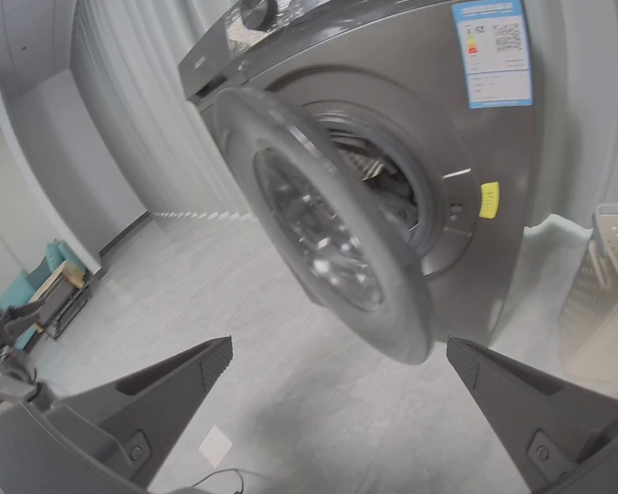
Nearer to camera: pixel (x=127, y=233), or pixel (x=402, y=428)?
Pixel (x=402, y=428)
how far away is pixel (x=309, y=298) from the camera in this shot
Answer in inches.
34.6in
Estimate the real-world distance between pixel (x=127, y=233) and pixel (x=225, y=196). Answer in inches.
114.6in
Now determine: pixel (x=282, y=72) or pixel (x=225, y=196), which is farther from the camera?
Pixel (x=225, y=196)
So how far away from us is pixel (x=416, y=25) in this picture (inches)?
6.0in
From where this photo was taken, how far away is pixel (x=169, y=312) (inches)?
48.0in
